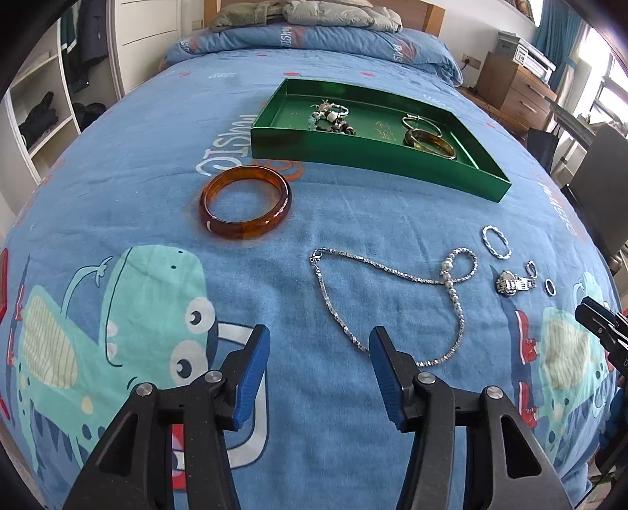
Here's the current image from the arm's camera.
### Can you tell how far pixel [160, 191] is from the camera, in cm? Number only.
19.0

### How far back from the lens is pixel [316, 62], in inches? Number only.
22.3

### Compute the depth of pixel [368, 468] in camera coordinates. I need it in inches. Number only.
4.1

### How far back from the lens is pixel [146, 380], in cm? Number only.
11.5

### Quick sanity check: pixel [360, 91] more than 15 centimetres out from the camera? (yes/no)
Yes.

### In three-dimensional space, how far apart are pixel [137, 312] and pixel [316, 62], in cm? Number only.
81.6

